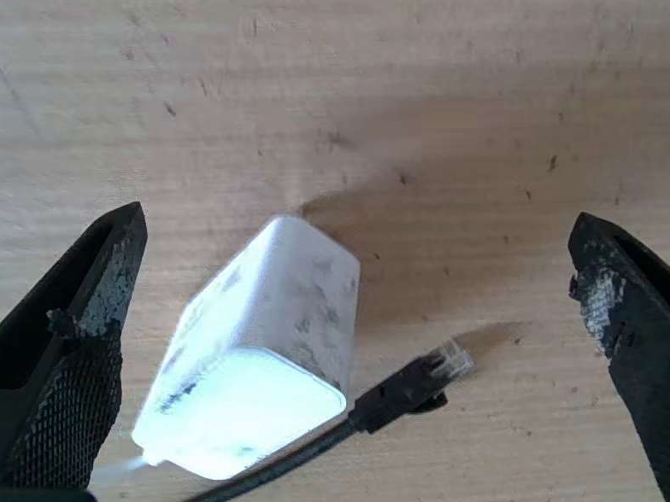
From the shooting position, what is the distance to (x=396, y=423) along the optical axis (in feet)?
0.681

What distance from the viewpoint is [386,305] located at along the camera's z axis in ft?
0.619

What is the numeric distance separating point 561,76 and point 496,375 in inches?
4.11

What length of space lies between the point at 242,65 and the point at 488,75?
72 mm

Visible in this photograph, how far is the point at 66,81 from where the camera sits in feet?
0.498

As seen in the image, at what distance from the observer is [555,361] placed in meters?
0.205

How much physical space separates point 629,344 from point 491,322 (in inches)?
3.85

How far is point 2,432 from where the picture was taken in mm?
63

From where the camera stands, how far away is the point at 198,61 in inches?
6.05

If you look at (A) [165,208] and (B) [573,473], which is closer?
(A) [165,208]

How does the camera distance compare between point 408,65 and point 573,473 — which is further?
point 573,473

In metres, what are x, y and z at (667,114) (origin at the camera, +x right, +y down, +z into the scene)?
(0.103, -0.042, 0.175)

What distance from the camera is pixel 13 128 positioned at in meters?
0.154

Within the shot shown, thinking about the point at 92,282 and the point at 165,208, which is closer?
the point at 92,282

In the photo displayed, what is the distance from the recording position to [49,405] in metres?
0.070

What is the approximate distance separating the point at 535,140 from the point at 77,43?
136mm

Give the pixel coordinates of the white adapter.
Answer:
[257,355]

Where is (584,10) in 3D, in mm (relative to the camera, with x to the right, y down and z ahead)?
(71, -69, 161)
